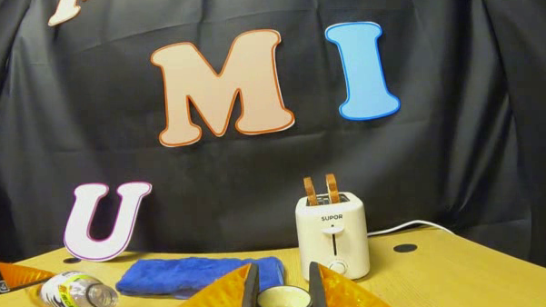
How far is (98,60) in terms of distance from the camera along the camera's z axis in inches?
30.52

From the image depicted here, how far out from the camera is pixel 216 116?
0.74m

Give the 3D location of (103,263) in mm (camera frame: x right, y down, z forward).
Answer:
(-464, 347, 652)

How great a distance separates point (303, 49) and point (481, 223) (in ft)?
2.43

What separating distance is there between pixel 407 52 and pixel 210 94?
21.86 inches

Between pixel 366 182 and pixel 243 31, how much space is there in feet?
1.88

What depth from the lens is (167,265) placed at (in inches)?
22.71

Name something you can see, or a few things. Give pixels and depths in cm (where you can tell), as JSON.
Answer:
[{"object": "bottle", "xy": [80, 295]}, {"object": "folded blue cloth", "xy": [193, 275], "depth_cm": 50.9}, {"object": "white toaster", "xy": [332, 239], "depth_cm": 46.7}]

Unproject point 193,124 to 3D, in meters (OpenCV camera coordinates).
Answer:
(-0.212, -0.084, 0.753)

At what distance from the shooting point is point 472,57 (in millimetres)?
629

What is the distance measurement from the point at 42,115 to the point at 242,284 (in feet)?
3.42

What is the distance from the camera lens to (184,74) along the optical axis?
75.6 cm

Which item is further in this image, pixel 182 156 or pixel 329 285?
pixel 182 156

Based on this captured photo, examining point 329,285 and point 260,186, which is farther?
point 260,186

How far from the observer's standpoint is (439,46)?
661 mm

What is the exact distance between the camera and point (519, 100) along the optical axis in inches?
21.87

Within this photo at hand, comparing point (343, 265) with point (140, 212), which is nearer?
point (343, 265)

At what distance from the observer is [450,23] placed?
643 millimetres
